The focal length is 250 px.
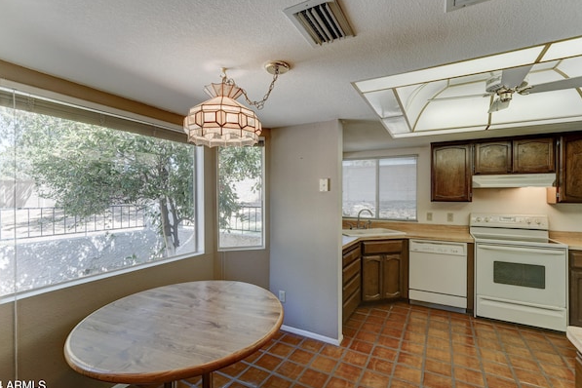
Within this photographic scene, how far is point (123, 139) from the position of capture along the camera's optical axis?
1.98m

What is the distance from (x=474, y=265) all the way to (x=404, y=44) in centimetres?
282

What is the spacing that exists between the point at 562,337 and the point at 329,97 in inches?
129

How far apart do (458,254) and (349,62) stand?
9.07 ft

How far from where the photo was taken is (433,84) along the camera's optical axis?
2.17m

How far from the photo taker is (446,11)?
0.99m

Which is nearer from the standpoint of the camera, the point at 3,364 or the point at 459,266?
the point at 3,364

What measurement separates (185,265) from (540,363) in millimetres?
3147

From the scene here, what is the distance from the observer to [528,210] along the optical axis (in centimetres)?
316

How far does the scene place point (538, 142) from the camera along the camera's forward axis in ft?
9.48

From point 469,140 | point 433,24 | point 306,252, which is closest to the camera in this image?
point 433,24

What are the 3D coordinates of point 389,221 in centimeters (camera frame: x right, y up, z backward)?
(149, -42, -385)

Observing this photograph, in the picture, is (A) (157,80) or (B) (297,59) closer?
(B) (297,59)

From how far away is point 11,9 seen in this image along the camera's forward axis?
97 centimetres

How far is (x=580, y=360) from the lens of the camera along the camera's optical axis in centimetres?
101

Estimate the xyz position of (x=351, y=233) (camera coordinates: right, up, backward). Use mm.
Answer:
(828, -544, -3487)

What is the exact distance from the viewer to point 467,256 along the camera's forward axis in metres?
3.01

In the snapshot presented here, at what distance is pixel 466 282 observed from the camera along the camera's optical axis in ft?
9.83

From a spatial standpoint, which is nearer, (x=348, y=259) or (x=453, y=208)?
(x=348, y=259)

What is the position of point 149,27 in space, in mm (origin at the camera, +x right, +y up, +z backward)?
(-610, 716, -1093)

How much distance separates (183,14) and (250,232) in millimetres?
2091

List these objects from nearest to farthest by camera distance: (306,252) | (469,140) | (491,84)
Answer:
(491,84)
(306,252)
(469,140)

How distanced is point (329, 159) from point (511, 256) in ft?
7.56
